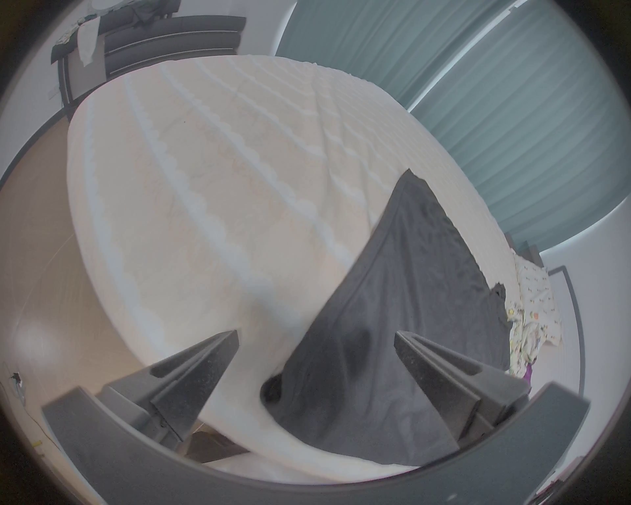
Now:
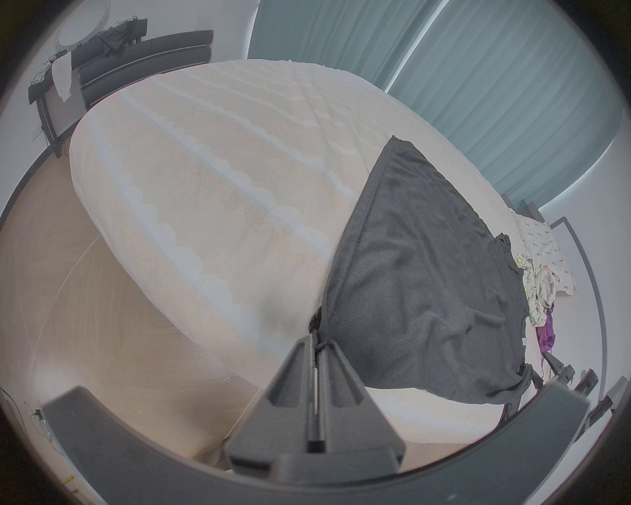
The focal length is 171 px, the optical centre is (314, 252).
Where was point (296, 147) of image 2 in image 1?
[290, 184]
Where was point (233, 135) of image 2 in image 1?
[220, 160]
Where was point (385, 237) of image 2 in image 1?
[368, 316]
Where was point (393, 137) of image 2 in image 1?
[408, 172]
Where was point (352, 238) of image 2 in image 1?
[328, 319]
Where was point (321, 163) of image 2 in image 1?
[316, 209]
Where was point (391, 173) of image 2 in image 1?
[399, 221]
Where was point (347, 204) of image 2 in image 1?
[334, 268]
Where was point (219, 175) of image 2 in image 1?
[191, 219]
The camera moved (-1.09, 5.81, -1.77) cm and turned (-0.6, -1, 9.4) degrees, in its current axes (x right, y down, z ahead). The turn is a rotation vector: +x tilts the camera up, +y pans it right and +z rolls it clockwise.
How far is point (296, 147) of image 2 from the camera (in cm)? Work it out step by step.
Same point in image 1: (290, 184)
Lens distortion: too large to triangulate
Estimated depth ≈ 18.2 cm
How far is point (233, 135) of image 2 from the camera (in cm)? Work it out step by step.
Same point in image 1: (220, 160)
Lens distortion: too large to triangulate
Estimated depth ≈ 16.0 cm
